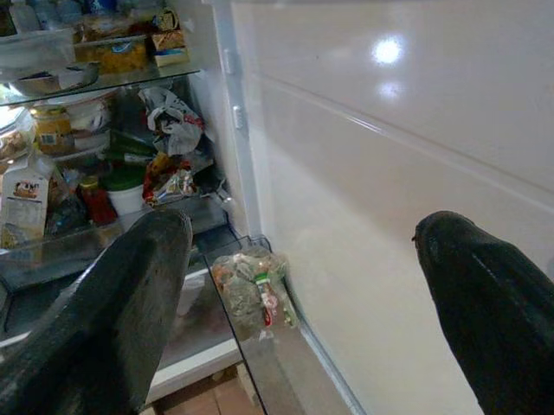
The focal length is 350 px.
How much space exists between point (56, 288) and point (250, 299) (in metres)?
0.432

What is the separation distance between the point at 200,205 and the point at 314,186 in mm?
426

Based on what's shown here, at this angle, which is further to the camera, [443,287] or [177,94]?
[177,94]

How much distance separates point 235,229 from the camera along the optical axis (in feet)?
2.522

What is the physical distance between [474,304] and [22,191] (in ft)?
2.339

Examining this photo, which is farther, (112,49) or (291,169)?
(112,49)

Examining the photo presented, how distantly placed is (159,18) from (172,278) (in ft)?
2.408

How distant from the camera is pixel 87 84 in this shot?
565 mm

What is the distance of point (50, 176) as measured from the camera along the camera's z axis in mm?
617

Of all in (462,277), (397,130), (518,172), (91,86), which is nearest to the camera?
(462,277)

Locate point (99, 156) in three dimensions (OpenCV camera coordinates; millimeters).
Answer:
(-341, -87, 669)

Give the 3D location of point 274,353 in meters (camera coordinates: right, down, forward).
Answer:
(-0.003, 0.205, 0.470)

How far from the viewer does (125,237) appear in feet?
0.244

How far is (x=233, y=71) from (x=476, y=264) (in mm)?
462

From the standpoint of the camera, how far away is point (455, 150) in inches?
7.53

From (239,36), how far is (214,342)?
0.662 meters

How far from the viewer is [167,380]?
2.512 ft

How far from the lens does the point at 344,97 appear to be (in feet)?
0.899

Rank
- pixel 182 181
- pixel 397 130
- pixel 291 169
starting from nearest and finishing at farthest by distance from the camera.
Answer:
pixel 397 130
pixel 291 169
pixel 182 181

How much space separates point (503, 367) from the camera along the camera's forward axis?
0.066m

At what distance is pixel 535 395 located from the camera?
0.197 ft

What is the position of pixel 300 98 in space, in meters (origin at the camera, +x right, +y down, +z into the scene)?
(0.023, -0.101, 0.343)

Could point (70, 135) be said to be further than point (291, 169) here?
Yes
